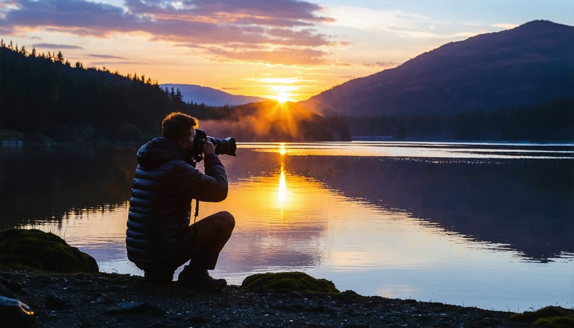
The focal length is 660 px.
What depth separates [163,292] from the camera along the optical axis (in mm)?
8438

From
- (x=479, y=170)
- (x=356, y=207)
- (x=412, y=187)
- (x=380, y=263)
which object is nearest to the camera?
(x=380, y=263)

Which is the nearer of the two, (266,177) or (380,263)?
(380,263)

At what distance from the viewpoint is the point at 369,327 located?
24.6 feet

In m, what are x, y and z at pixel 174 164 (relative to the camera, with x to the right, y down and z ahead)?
(-1.37, 0.00, 8.02)

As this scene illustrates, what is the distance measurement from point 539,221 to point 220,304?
65.7ft

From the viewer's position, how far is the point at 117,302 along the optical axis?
7973 mm

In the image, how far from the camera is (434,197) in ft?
111

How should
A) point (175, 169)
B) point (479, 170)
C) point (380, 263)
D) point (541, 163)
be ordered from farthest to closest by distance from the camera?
1. point (541, 163)
2. point (479, 170)
3. point (380, 263)
4. point (175, 169)

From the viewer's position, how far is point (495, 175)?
4859cm

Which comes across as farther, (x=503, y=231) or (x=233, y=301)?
(x=503, y=231)

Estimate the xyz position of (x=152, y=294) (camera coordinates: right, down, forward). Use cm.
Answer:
(-170, 165, 837)

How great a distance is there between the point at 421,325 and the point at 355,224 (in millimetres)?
15457

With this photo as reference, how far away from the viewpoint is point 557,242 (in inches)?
798

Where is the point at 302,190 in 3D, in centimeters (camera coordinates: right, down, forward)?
(85, 145, 3603)

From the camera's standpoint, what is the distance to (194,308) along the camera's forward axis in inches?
308

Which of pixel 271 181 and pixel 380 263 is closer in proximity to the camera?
pixel 380 263

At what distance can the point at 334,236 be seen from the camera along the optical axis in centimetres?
2025

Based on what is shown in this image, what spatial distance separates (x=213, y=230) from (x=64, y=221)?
14.8 metres

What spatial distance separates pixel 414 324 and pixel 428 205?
2319 cm

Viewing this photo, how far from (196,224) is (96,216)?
15831mm

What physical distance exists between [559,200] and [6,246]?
94.6 ft

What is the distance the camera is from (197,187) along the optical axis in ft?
26.5
